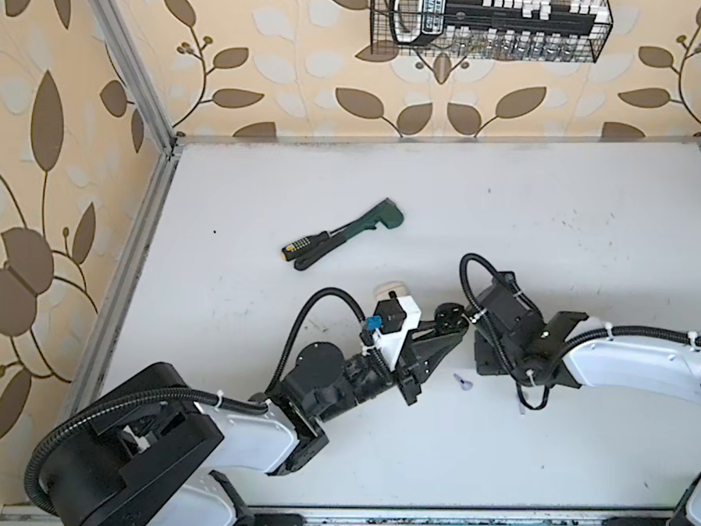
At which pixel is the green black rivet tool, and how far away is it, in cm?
(386, 214), 108.7 cm
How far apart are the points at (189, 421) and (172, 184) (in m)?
0.782
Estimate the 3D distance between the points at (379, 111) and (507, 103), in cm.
26.6
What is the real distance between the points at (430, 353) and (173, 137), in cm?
83.2
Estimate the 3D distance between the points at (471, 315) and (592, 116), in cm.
66.3
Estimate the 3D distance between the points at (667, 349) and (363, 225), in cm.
63.3
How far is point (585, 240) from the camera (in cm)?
106.4
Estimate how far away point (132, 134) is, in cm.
114.9
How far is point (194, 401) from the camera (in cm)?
50.4
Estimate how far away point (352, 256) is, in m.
1.067
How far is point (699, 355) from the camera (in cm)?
50.9
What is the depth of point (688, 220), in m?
1.097
